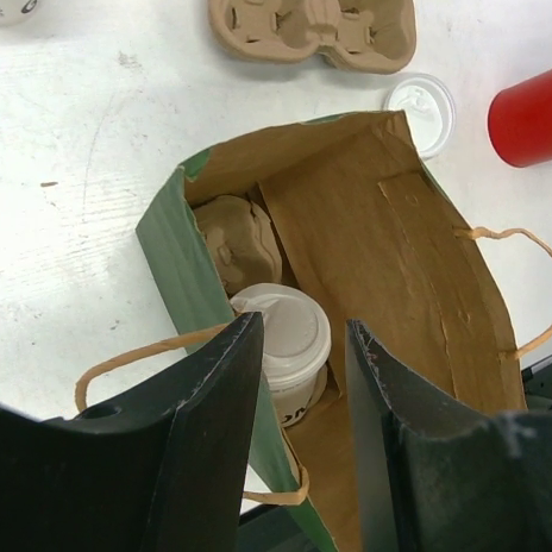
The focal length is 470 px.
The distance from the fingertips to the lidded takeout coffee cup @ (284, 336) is 20.3 centimetres.
